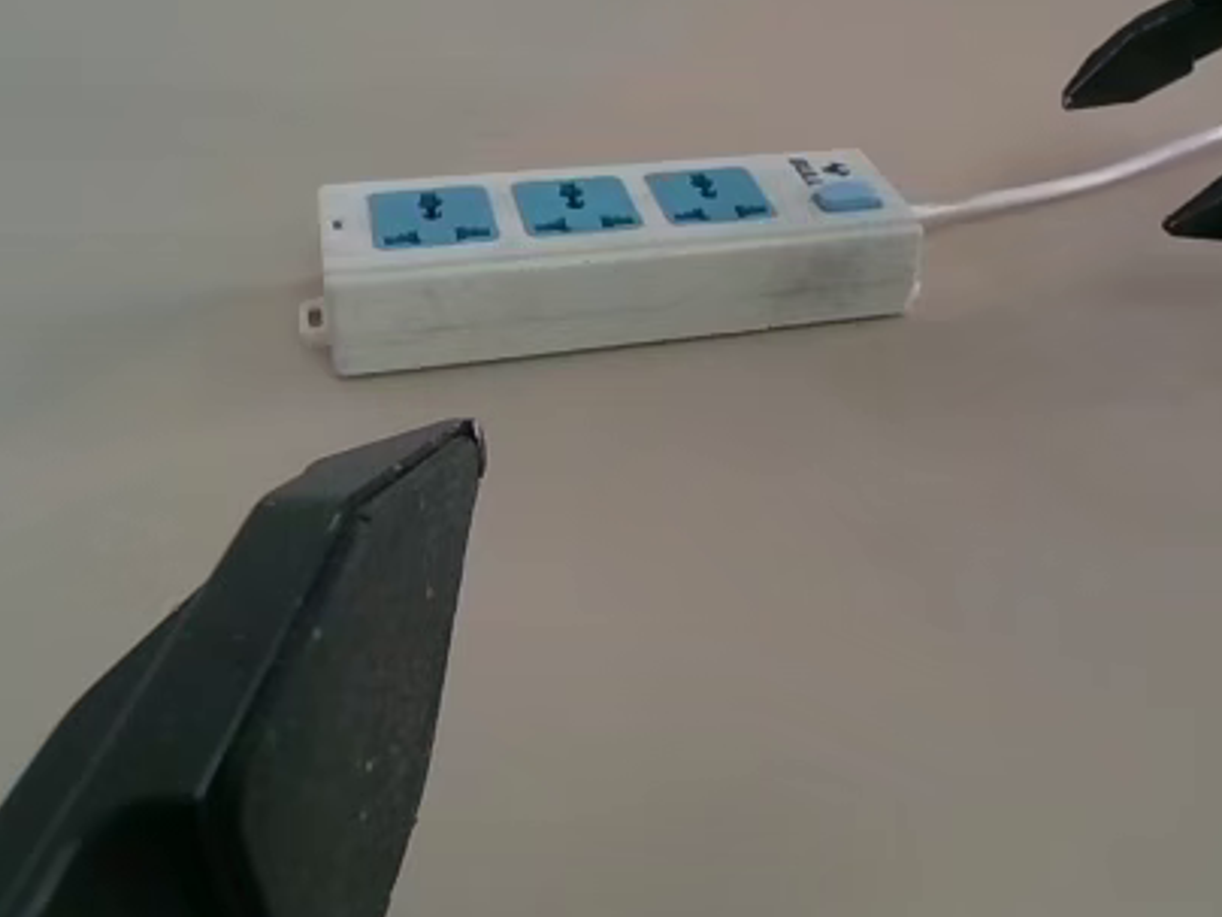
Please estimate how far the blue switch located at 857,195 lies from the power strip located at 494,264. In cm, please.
About 11.7 centimeters
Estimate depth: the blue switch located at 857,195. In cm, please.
About 38.0 centimeters
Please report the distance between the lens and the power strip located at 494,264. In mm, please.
About 339 millimeters
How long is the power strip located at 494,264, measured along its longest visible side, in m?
About 0.179 meters
